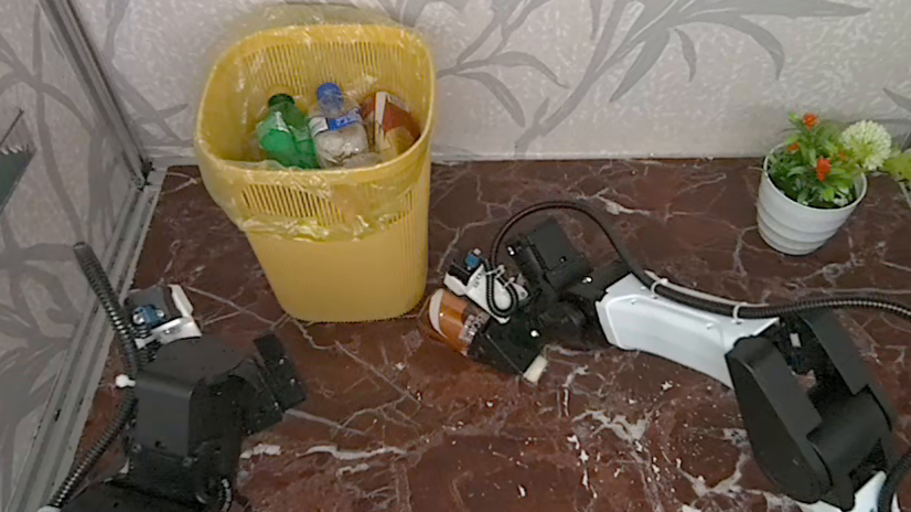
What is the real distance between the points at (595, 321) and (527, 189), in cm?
47.4
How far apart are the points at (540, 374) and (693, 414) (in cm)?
18.7
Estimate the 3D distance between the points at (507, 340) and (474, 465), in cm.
15.2
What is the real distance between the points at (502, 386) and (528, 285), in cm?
19.1
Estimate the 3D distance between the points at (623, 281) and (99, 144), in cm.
83.2
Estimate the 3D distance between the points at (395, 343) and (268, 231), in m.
0.248
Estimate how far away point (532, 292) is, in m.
0.955
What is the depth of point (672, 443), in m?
0.947
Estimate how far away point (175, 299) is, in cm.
64.7
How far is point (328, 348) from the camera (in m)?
1.026
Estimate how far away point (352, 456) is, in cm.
93.7
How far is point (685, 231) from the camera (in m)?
1.166
